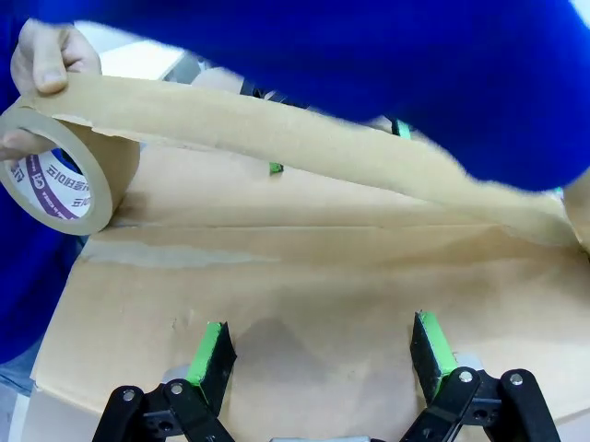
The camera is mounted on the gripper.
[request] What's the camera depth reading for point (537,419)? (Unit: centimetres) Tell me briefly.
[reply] Depth: 6.8 centimetres.
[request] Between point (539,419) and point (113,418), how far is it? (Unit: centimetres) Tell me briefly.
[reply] Roughly 13.1 centimetres in a straight line.
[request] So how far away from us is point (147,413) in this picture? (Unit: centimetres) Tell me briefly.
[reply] Point (147,413) sits about 8.8 centimetres away.
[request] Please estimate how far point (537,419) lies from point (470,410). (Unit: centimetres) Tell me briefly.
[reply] Best guess: 2.4 centimetres.
